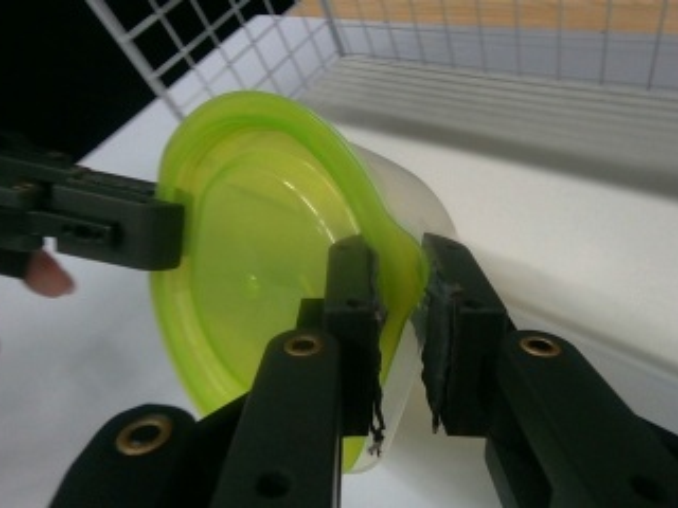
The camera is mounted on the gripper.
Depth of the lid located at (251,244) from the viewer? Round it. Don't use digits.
fifteen centimetres

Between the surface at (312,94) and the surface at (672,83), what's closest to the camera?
the surface at (672,83)

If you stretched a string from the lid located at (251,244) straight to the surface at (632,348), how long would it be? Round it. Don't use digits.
fifteen centimetres

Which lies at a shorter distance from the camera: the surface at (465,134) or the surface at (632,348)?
the surface at (632,348)

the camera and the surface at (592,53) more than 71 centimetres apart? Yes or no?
no

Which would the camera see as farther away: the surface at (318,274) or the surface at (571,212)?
the surface at (571,212)

